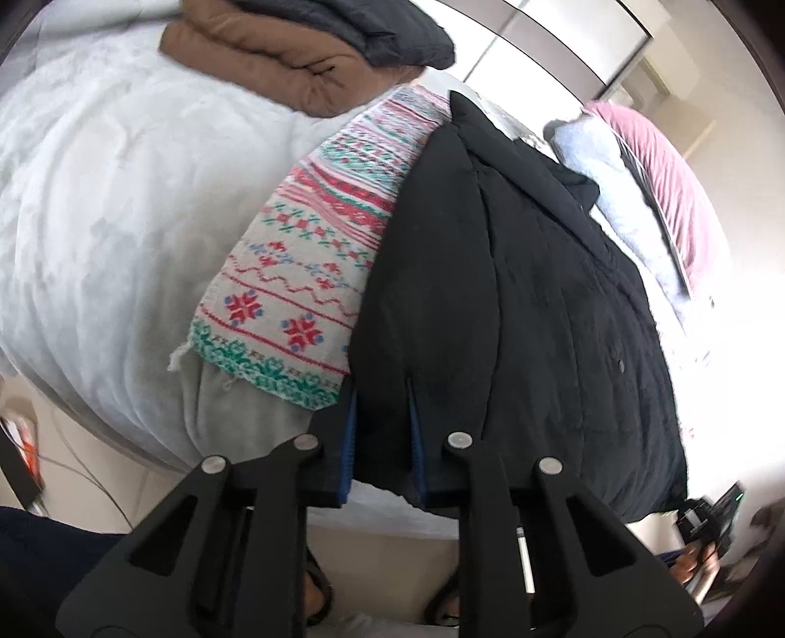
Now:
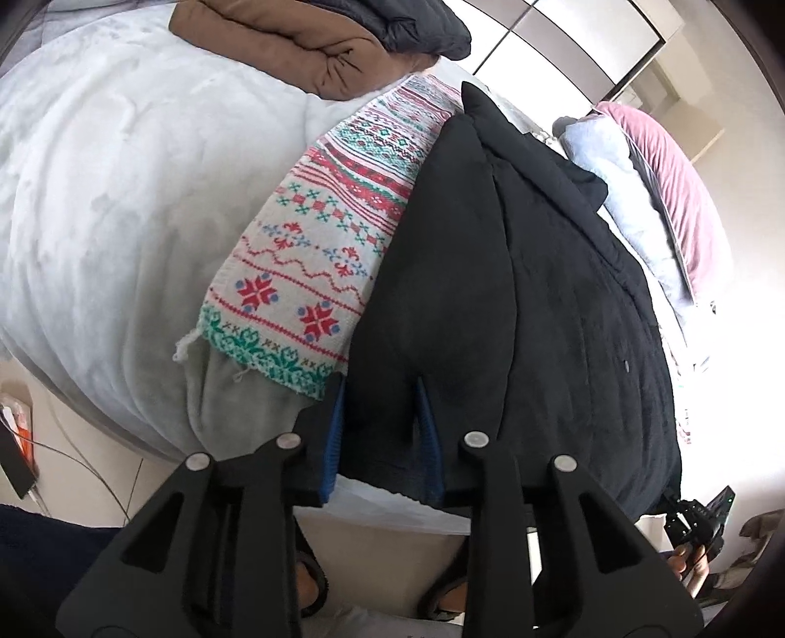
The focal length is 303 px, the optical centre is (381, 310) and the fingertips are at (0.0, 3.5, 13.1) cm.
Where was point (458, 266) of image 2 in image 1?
[440, 277]
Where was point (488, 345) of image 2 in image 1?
[471, 352]
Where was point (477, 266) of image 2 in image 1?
[460, 276]
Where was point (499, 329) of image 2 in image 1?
[483, 336]
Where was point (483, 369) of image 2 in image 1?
[466, 371]
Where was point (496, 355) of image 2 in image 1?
[480, 361]
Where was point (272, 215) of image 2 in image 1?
[258, 235]
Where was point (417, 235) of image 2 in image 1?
[401, 247]
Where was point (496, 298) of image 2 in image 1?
[479, 302]
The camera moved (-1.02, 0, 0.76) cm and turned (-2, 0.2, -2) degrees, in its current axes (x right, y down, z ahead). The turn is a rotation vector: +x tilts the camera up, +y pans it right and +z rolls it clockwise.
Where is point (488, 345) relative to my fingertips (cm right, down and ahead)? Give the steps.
Match in image 1: (471, 352)
Lens distortion: too large to triangulate
Depth ≈ 15.7 cm
Right of the camera ≈ 5.8 cm
Down from the camera ≈ 1.9 cm
Offset = (right, down, depth) - fingertips = (5.8, 1.9, 15.7) - (0.0, 3.5, 13.1) = (5.8, -1.6, 2.6) cm
Between the fingers? no
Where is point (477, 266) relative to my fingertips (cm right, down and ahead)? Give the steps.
Match in image 1: (460, 276)
Lens distortion: too large to triangulate
Depth ≈ 18.3 cm
Right of the camera ≈ 6.0 cm
Down from the camera ≈ -2.7 cm
Offset = (right, down, depth) - fingertips = (6.0, -2.7, 18.3) - (0.0, 3.5, 13.1) = (6.0, -6.2, 5.2) cm
Between the fingers? no
